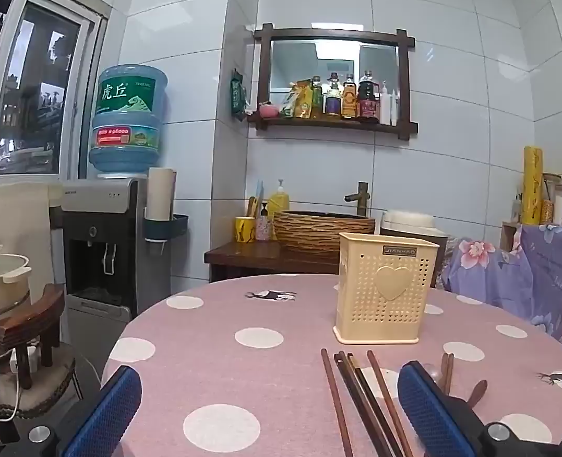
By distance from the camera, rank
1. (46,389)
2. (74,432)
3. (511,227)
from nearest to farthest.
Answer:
(74,432) → (46,389) → (511,227)

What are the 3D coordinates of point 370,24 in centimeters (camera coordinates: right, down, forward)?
(45.4, -105.7, 135.0)

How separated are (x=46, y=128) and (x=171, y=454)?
4.055 ft

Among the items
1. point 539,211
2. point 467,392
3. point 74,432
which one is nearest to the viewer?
point 74,432

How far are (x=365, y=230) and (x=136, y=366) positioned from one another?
2.975ft

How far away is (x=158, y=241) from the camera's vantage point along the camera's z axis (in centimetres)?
96.7

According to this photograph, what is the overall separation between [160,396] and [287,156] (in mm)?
1325

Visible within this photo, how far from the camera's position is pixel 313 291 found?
2.297 feet

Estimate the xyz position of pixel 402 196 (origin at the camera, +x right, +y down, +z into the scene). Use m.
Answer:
(0.561, -0.160, 1.416)

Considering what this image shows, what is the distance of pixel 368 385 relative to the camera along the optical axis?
1.067 ft

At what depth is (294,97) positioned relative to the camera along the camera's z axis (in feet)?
4.51

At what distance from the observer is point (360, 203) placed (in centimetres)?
136.8

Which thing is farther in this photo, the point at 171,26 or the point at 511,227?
the point at 511,227

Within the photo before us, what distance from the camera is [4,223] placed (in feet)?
2.34

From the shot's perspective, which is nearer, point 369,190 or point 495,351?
point 495,351

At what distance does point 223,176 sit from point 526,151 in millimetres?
1348

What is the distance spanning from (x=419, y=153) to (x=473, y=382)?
1257 millimetres

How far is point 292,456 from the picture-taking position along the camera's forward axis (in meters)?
0.21

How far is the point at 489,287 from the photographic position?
2.865 ft

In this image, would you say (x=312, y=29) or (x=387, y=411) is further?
(x=312, y=29)

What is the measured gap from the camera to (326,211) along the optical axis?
4.852 feet

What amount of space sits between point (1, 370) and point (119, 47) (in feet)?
4.44

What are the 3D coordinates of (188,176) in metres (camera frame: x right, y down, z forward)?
(-0.341, -0.201, 1.154)
